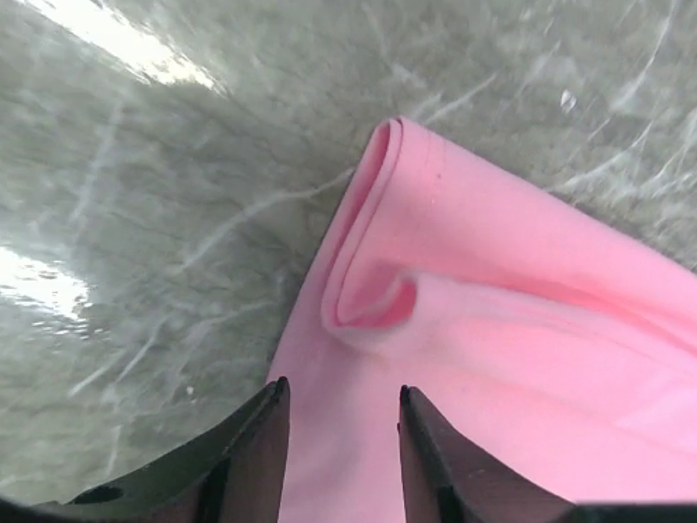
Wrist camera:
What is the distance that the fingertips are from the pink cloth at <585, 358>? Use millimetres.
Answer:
Approximately 134mm.
